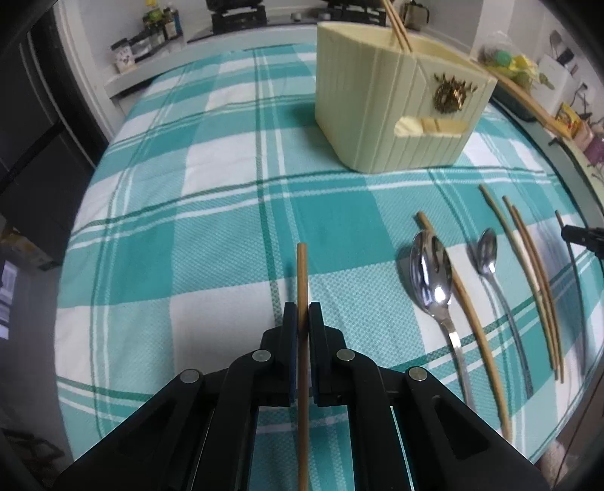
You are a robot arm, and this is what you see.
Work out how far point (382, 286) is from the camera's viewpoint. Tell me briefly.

Roughly 15.7 cm.

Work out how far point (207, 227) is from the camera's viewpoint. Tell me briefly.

Roughly 18.1 cm.

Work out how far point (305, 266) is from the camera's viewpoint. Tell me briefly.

Roughly 14.6 cm.

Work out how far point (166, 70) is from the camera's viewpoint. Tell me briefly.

Roughly 39.2 cm.

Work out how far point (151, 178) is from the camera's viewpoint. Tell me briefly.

Roughly 21.2 cm.

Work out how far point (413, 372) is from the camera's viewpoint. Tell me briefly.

Roughly 6.1 cm.

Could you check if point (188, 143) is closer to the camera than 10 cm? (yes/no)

no

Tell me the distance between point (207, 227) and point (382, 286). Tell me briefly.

That's roughly 14.4 cm.

